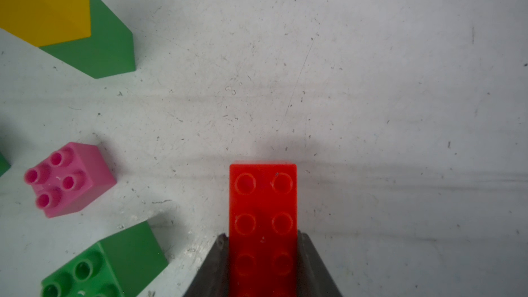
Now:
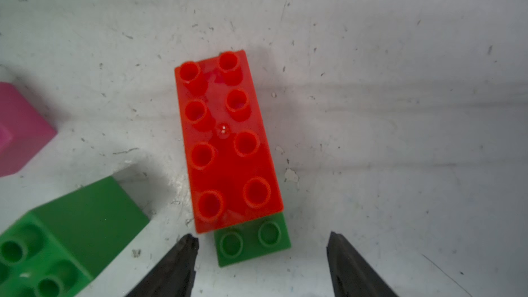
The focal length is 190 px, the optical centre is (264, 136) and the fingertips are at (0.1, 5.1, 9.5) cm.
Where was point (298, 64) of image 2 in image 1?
[297, 146]
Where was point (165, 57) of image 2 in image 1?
[202, 135]
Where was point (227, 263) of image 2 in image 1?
out of view
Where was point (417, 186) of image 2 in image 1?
[403, 258]
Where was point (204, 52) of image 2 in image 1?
[230, 134]
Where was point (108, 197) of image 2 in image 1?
[143, 238]
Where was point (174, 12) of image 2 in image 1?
[213, 107]
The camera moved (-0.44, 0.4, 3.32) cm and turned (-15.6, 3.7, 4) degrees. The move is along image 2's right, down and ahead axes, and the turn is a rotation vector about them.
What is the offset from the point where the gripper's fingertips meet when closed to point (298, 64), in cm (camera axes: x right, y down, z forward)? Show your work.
In image 1: (297, 146)
Lens distortion: small, but non-square pixels can throw off triangulation
Depth by eye ≈ 10.2 cm
Right of the camera ≈ 1.8 cm
Down from the camera ≈ -3.6 cm
From the fingertips = (right, down, depth) - fingertips = (1.8, -3.6, 10.2) - (0.1, 5.1, 9.5) = (1.7, -8.7, 0.7) cm
If I closed now, would that point be between the fingertips? no
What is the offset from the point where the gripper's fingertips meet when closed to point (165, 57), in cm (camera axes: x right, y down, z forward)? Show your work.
In image 1: (202, 135)
Lens distortion: small, but non-square pixels can throw off triangulation
Depth by eye ≈ 9.8 cm
Right of the camera ≈ -5.1 cm
Down from the camera ≈ -3.8 cm
From the fingertips = (right, down, depth) - fingertips = (-5.1, -3.8, 9.8) - (0.1, 5.1, 9.5) = (-5.2, -8.9, 0.3) cm
If I closed now, would that point be between the fingertips? no
